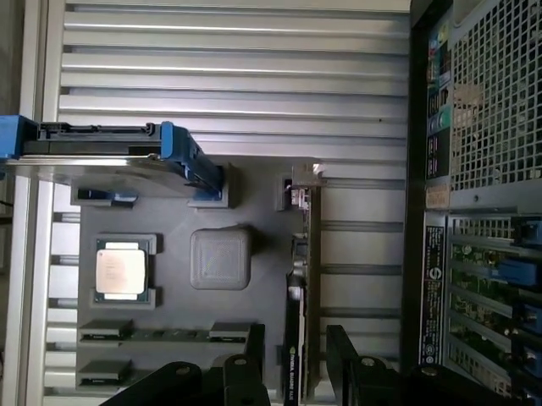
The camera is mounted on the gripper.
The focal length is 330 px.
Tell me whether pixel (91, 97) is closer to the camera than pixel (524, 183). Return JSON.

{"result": false}

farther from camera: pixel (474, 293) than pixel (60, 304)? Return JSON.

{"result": false}

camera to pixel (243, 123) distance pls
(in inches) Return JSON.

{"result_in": 12.2}

